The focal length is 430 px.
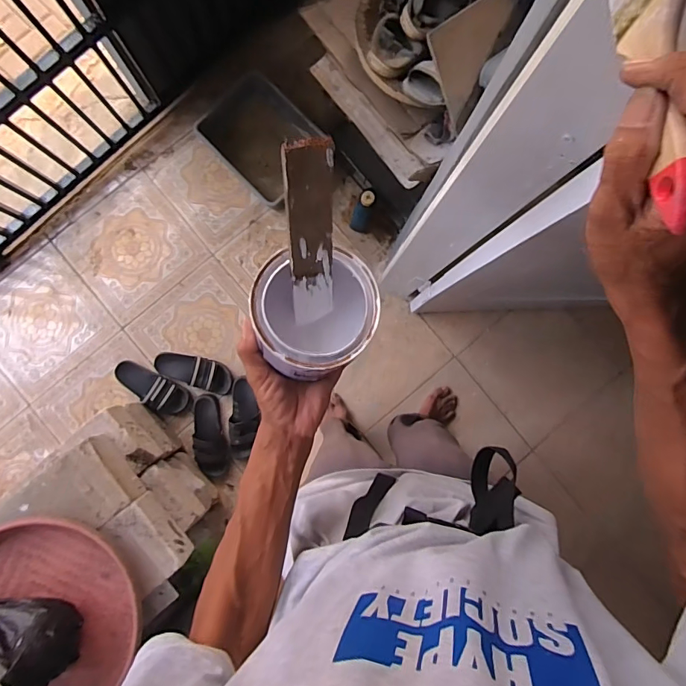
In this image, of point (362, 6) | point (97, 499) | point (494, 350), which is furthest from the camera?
point (494, 350)

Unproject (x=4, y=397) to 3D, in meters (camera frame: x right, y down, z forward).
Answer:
(-1.164, 0.186, 1.472)

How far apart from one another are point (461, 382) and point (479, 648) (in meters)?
1.255

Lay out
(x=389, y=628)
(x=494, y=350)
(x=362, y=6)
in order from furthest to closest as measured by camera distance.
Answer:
(x=494, y=350), (x=362, y=6), (x=389, y=628)

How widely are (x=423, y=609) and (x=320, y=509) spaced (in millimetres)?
226

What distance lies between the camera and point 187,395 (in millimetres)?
1463

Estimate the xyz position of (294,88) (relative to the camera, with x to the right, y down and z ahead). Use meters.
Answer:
(-0.172, -0.909, 1.501)

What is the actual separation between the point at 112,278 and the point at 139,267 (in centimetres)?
9.8

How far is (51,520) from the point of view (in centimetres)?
106.1

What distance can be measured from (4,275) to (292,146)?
167.6 cm

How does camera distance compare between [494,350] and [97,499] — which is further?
[494,350]

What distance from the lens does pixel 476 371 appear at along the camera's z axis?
147.1 cm

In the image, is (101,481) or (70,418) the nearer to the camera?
(101,481)

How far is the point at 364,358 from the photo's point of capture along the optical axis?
4.648ft

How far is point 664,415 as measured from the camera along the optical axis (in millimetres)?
295

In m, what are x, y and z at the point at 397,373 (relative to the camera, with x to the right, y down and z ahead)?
(0.175, 0.098, 1.420)

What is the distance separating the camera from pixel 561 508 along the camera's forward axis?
4.815 ft

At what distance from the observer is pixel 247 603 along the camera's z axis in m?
0.412

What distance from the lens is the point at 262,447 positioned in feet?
1.444

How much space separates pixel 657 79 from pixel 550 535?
1.595ft

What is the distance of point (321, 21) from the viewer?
101.9cm

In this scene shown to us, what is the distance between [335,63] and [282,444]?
38.79 inches

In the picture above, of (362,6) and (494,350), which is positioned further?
(494,350)
